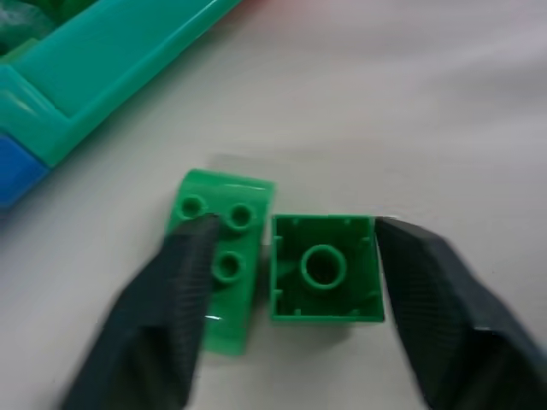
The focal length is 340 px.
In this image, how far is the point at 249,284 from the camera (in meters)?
0.10

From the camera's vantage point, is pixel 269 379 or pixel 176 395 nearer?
pixel 176 395

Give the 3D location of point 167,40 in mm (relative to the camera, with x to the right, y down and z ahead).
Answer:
(-39, -61, 124)

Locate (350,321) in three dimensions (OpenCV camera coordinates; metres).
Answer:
(0.022, 0.033, 0.096)

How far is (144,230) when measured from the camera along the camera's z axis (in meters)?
0.12

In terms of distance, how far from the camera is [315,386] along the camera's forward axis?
9.4cm

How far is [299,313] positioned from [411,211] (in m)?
0.05

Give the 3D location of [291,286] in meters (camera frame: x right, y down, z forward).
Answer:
(0.006, 0.025, 0.106)

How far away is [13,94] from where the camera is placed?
0.11 m

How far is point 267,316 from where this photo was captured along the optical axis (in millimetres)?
106

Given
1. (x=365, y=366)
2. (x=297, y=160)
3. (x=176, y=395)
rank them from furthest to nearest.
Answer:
1. (x=297, y=160)
2. (x=365, y=366)
3. (x=176, y=395)

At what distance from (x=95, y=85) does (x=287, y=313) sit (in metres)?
0.10

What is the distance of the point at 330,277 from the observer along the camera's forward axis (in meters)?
0.11

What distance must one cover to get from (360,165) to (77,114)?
104mm

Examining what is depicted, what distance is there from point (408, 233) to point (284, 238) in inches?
1.53

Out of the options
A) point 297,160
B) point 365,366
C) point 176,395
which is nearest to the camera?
point 176,395

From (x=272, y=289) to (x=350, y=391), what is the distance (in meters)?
0.04

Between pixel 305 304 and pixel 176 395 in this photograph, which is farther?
pixel 305 304

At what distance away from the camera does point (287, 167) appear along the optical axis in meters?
0.13

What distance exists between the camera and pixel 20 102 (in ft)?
0.36

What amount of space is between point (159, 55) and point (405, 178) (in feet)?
0.34

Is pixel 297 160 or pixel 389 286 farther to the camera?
pixel 297 160

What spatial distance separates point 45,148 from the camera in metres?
0.11
